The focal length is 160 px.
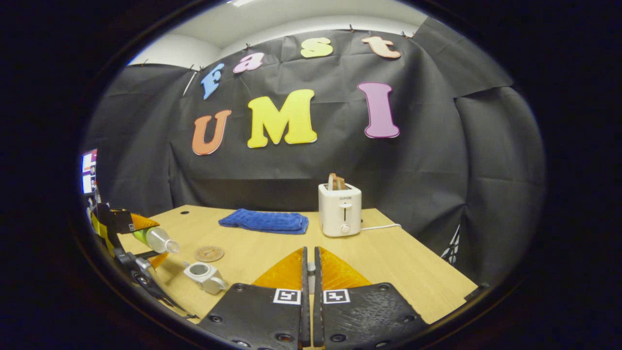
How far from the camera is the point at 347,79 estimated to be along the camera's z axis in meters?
0.605

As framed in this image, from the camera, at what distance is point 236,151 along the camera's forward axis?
0.740m

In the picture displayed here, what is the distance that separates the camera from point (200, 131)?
0.780 m

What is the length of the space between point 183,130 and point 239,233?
96.1 cm

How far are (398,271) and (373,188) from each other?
455 mm

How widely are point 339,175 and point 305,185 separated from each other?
0.509 feet

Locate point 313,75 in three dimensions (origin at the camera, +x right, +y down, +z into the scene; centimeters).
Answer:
(0.4, -60.3, 64.3)

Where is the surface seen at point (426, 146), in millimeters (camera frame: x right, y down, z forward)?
(478, -153, 516)

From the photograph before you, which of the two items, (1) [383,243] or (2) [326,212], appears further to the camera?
(2) [326,212]

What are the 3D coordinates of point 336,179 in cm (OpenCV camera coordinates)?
(8.1, 0.2, 54.0)

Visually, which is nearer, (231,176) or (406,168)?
(406,168)

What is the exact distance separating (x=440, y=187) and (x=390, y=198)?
0.790 ft

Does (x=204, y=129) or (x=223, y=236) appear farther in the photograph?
(x=204, y=129)

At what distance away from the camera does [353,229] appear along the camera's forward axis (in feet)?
1.481

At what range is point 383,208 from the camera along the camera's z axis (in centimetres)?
64.3

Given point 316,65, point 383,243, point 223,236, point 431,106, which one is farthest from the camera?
point 316,65

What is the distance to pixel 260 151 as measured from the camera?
71.6 centimetres

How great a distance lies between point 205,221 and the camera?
0.564 meters

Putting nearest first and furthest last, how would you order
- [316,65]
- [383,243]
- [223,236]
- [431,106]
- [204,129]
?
[383,243]
[223,236]
[431,106]
[316,65]
[204,129]

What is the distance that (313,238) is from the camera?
1.529 ft

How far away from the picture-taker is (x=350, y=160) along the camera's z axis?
63.9cm

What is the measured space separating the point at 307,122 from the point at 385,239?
607 mm

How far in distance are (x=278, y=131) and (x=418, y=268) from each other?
77.2 cm
